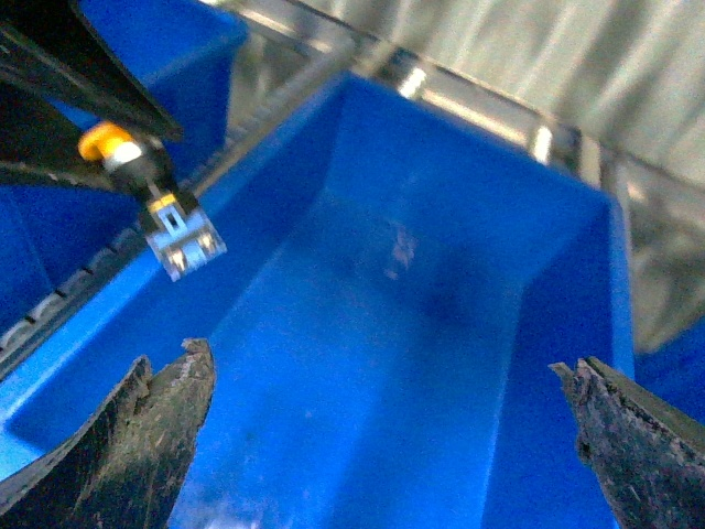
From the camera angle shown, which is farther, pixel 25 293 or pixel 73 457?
pixel 25 293

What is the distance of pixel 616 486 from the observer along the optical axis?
0.086m

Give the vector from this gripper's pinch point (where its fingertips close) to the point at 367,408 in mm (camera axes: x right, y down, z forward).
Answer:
(7, 119, 349)

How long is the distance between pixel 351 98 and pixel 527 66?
514mm

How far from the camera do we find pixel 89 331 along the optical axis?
236 millimetres

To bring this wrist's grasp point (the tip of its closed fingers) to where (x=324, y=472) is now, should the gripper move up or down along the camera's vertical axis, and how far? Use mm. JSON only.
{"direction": "down", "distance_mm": 160}

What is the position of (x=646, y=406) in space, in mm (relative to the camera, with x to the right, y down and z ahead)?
(54, 25, 79)

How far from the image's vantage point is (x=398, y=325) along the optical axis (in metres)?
0.529

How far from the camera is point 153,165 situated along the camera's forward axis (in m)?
0.175

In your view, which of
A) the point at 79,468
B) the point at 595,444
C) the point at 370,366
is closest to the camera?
the point at 79,468

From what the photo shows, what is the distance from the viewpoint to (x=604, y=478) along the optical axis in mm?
91

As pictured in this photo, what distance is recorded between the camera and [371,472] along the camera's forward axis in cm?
40.8

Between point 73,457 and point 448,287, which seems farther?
point 448,287

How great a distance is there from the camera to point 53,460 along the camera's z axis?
6.6 centimetres

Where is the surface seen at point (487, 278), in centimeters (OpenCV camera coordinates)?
(18.9, 1.2, 61.7)

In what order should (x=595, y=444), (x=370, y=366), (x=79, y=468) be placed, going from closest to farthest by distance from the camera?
1. (x=79, y=468)
2. (x=595, y=444)
3. (x=370, y=366)

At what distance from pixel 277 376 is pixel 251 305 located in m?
0.090

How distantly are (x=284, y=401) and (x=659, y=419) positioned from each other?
38.6 cm

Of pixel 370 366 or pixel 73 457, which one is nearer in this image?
pixel 73 457

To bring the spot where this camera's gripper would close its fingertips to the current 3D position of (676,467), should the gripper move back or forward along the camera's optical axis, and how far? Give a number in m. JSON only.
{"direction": "back", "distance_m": 0.029}

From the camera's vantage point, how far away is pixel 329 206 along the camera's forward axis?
631 mm

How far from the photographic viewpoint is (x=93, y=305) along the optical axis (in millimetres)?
246

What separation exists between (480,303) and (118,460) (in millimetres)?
555

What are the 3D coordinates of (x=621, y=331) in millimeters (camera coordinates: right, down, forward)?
(229, 52, 371)

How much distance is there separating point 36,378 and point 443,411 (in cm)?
37.3

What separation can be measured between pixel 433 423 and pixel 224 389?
21.6 centimetres

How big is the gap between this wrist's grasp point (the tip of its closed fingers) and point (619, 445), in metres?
0.048
